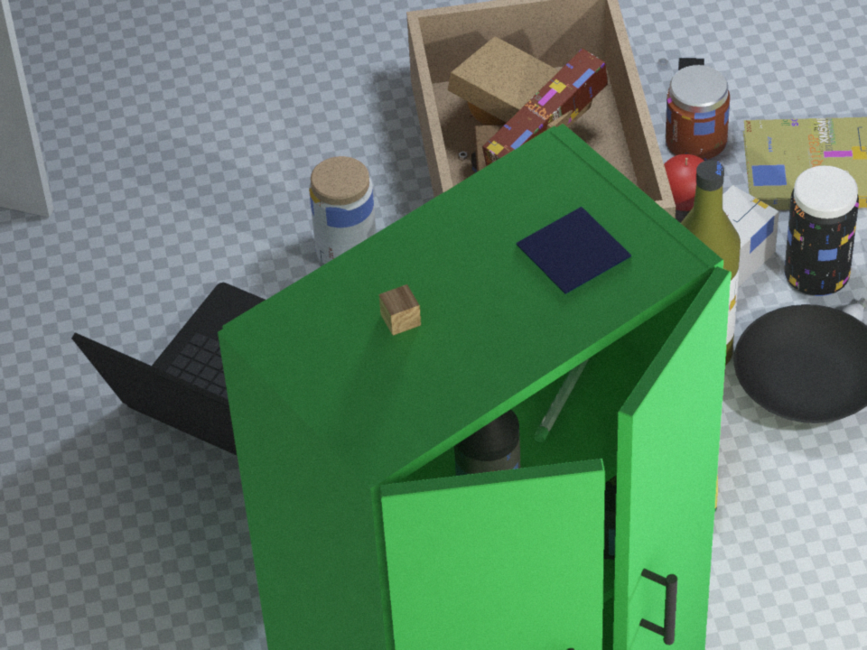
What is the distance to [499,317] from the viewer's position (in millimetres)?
2333

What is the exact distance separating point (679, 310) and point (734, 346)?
656 millimetres

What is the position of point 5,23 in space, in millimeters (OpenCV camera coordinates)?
(-482, -341, 3013)

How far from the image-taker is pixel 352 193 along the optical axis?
309.4 cm

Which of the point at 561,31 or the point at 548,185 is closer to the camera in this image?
the point at 548,185

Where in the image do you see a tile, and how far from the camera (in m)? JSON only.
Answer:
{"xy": [573, 250], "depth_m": 2.377}

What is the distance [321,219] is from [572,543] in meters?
0.922

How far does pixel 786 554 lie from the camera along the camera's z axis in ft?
9.515

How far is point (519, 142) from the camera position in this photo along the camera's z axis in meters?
3.166

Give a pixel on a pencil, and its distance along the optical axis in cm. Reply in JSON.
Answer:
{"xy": [559, 402], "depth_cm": 251.0}

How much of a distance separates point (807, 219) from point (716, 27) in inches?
18.88

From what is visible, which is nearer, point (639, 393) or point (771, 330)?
point (639, 393)

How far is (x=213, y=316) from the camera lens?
3136 mm

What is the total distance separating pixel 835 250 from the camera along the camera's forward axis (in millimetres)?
3069

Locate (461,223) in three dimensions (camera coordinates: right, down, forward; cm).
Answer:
(2.5, -9.2, 240.6)

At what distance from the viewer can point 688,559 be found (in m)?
2.610

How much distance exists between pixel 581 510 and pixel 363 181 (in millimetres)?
930

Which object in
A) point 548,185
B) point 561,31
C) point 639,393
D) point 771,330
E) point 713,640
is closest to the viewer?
point 639,393

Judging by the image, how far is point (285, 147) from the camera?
3326mm
